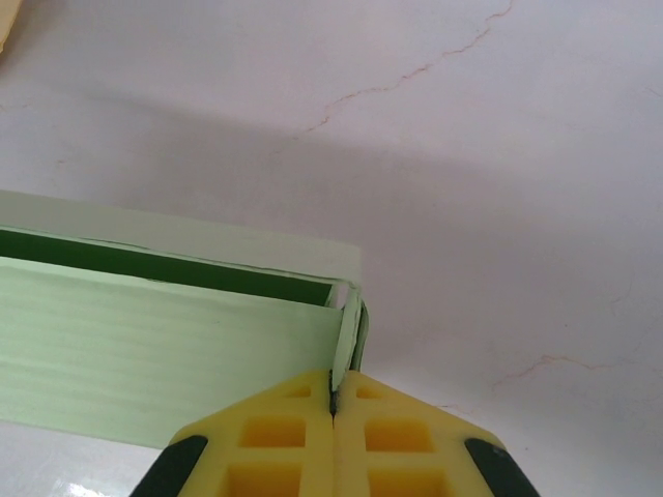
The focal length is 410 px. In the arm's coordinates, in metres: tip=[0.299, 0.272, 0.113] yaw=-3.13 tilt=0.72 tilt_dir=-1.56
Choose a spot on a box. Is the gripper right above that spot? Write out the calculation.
Box: pixel (155, 342)
Where the gripper would land: (333, 373)
Offset right in the image ≈ -0.048 m
Offset up in the image ≈ 0.012 m
Image right, in the arm's axes = (cos(yaw), sin(yaw)) = (cos(-3.13), sin(-3.13)) = (-1.000, -0.012)
Image up, in the arm's axes = (-sin(yaw), cos(yaw)) = (0.012, -1.000)
Move = offset right · image right + offset up · image up = -0.048 · (-1.000, -0.012) + 0.012 · (0.012, -1.000) = (0.048, -0.011) m
Target = tip + move = (0.299, 0.272) + (0.048, -0.011) = (0.347, 0.261) m
Distance to move = √(0.048² + (-0.011)²) = 0.049 m
Lined up (within 0.02 m)? 0.049 ≥ 0.02, so no
